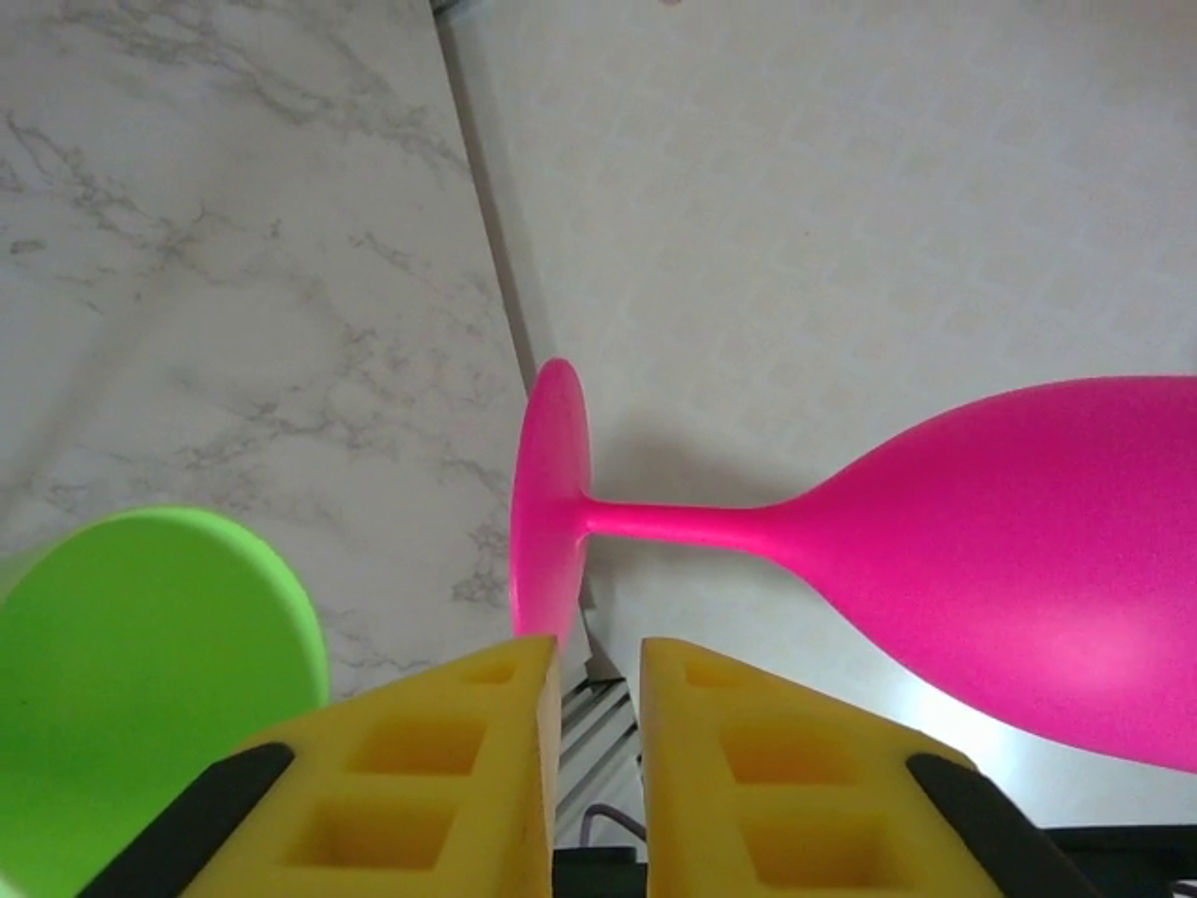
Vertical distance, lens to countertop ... 32 centimeters
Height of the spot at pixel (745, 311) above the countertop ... 21 centimeters
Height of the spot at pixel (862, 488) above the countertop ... 31 centimeters
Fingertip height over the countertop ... 27 centimeters
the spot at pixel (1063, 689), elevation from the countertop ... 33 centimeters
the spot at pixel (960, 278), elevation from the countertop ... 38 centimeters
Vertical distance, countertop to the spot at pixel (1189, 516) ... 35 centimeters
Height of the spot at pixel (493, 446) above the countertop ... 0 centimeters
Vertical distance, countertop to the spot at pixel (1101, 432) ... 35 centimeters
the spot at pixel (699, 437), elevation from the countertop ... 14 centimeters
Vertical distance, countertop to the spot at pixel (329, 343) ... 0 centimeters
